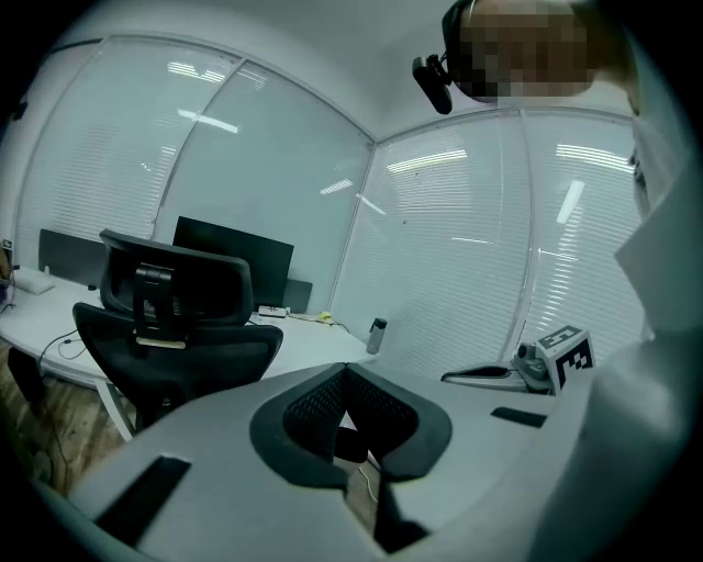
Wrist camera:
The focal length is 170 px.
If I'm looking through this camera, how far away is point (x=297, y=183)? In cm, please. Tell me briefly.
The camera is separated from point (x=297, y=183) by 97.0 cm.
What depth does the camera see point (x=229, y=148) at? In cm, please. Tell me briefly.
Point (x=229, y=148) has a depth from the camera of 65.9 cm.
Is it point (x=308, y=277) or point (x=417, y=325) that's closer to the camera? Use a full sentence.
Of point (x=308, y=277) and point (x=417, y=325), the one in front from the camera's view is point (x=417, y=325).
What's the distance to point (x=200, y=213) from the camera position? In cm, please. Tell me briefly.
The camera depth at point (x=200, y=213) is 67.7 cm.
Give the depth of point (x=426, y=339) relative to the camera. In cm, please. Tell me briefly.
Point (x=426, y=339) has a depth from the camera of 78.4 cm.
